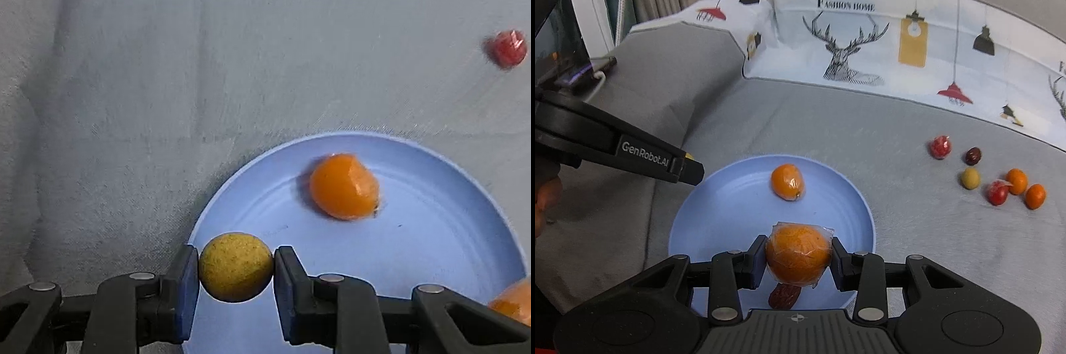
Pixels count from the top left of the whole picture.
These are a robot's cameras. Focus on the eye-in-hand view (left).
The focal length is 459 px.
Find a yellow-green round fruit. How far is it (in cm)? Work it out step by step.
Location: (235, 265)
Edge pixels: (236, 232), (236, 302)
Span in pixels = 302 - 232 = 70 px
Real span ≈ 2.2 cm
Depth = focal length * real span / span in pixels = 459 * 2.2 / 70 = 14.4 cm
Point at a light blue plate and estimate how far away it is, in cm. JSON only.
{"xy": [449, 227], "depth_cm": 25.8}
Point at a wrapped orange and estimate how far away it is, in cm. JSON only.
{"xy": [529, 307], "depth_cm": 14.8}
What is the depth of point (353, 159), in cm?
25.2
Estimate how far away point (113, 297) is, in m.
0.091
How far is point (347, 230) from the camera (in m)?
0.259
